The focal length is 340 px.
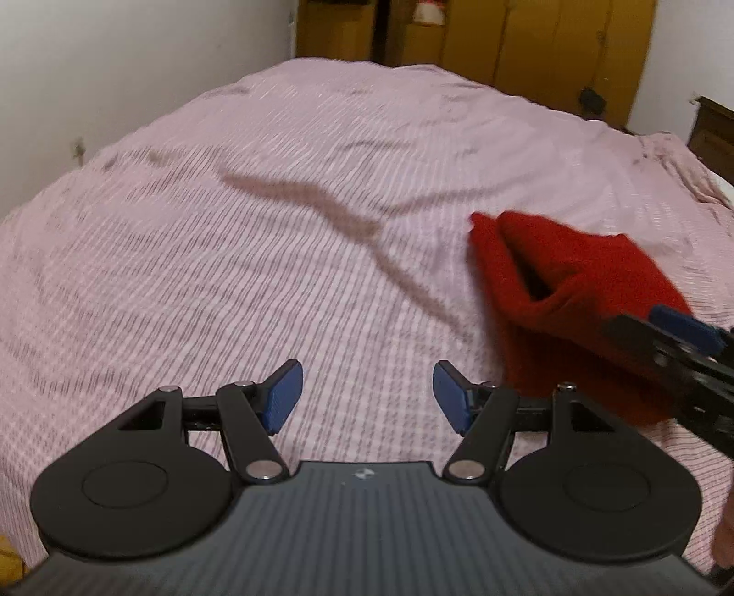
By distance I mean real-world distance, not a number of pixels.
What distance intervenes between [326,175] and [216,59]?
2235mm

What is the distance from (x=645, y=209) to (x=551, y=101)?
219.8 cm

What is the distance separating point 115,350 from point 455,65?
270.9cm

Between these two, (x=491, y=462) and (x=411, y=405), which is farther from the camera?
(x=411, y=405)

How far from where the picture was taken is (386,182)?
0.414 metres

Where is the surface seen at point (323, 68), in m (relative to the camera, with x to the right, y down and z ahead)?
(-0.159, -0.782, 1.032)

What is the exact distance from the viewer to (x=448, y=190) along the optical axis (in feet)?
1.371

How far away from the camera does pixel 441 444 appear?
20.1cm

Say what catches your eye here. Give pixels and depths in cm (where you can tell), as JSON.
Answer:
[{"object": "bed", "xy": [230, 229], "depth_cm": 32.1}, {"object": "garment", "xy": [564, 293]}]

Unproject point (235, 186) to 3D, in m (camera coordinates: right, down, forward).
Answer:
(-0.159, -0.123, 0.379)

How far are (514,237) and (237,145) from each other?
1.353 ft

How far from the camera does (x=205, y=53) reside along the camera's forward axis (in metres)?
1.676

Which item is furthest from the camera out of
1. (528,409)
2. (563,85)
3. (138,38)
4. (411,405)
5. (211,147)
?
(563,85)

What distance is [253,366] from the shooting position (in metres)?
0.231

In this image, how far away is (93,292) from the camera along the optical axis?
0.805 ft

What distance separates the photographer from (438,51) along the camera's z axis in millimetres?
2148

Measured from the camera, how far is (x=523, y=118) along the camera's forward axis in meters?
0.849

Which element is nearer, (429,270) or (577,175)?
(429,270)
